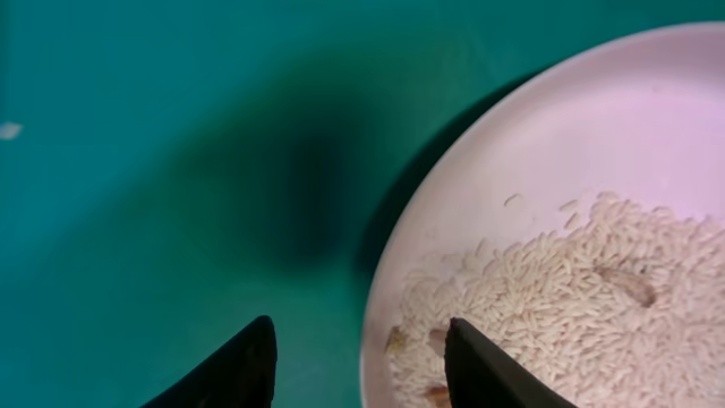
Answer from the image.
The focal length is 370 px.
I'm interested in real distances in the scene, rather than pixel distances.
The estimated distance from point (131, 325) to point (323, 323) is 3 in.
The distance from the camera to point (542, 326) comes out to 6 in.
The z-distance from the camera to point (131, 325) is 6 in.
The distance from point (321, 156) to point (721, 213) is 6 in.
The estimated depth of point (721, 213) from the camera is 6 in.
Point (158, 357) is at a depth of 6 in.
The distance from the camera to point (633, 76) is 5 in.
